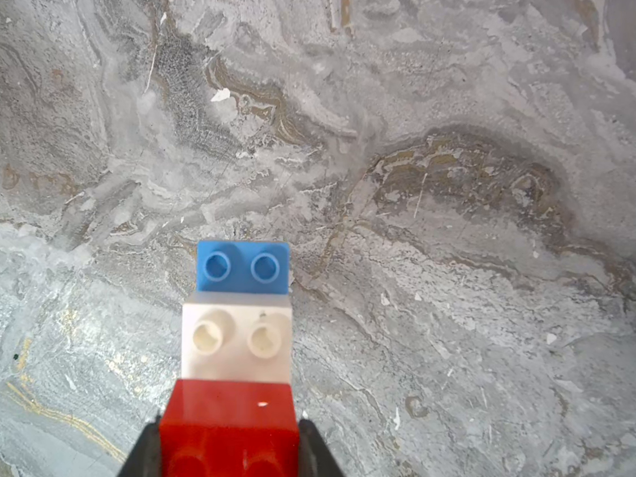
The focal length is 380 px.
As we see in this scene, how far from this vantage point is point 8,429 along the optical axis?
0.226 m

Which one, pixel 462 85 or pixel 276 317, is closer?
pixel 276 317

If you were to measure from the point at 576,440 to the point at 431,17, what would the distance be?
0.251 meters

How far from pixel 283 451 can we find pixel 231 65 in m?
0.218

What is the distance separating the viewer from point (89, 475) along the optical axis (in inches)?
9.22

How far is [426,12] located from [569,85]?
0.302 ft

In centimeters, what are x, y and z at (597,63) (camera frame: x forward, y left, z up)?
(26.3, -15.6, 9.6)

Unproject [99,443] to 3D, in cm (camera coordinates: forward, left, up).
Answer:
(23.4, 14.9, -13.1)

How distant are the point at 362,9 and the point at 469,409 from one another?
23.9 centimetres

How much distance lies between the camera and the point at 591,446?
0.270 metres

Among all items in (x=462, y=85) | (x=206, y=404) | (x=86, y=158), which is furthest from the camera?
(x=462, y=85)

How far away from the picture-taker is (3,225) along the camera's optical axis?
221 millimetres

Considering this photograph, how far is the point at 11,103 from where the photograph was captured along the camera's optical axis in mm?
219

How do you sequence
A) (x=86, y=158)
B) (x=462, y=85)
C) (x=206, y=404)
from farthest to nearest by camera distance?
(x=462, y=85)
(x=86, y=158)
(x=206, y=404)

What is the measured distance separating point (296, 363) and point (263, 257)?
152 millimetres

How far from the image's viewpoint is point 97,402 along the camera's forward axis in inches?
9.18

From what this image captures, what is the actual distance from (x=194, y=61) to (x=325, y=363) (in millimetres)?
201

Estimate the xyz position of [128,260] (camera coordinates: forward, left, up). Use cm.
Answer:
(23.3, 12.7, -1.4)

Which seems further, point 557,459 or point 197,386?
point 557,459

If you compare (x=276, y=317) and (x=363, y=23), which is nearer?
(x=276, y=317)

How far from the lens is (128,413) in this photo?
0.236 metres

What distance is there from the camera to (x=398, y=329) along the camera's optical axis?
0.255 m

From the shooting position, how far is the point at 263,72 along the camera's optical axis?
0.787ft
